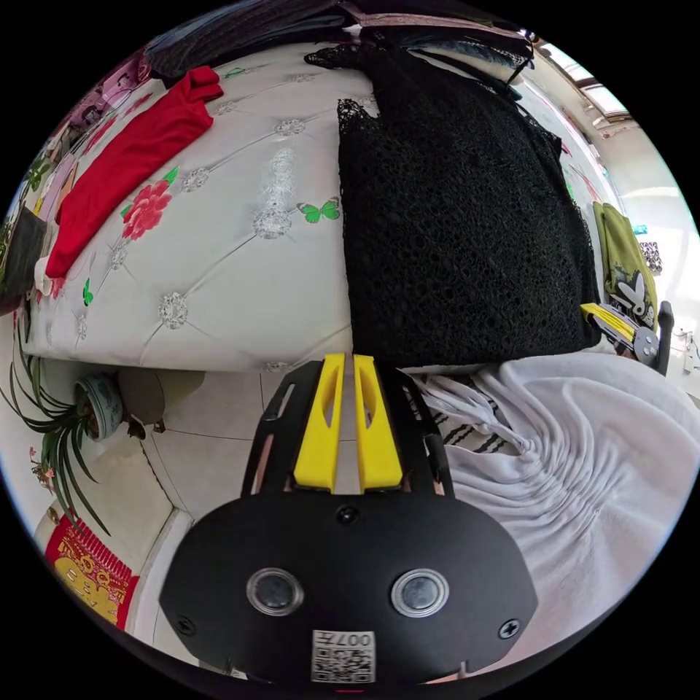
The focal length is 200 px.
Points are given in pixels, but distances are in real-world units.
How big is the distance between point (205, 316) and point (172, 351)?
0.062 m

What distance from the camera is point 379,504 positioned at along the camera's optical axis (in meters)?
0.048

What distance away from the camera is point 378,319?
0.170m

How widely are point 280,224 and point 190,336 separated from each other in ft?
0.449

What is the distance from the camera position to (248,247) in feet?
0.514

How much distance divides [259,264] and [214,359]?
106mm

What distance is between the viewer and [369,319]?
173 mm

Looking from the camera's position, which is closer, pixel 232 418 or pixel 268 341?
pixel 268 341

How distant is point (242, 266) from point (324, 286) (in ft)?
0.256

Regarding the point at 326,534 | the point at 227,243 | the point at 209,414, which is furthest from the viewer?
the point at 209,414

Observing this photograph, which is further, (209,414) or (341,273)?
(209,414)

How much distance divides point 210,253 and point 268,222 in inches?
2.46

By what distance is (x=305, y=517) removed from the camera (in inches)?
1.75

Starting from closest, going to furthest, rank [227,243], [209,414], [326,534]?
[326,534] < [227,243] < [209,414]

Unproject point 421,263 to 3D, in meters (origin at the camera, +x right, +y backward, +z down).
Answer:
(0.057, -0.160, -0.078)

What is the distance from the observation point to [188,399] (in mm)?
959

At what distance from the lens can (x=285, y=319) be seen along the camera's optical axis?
175 millimetres

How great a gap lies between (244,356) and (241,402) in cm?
99.1

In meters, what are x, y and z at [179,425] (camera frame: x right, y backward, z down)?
(-1.071, -0.937, 0.431)

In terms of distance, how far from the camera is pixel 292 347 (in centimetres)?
18.6

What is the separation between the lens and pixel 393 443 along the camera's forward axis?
0.071 meters

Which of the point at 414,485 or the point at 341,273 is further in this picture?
the point at 341,273

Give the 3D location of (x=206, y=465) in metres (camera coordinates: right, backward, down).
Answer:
(-0.879, -0.928, 0.659)
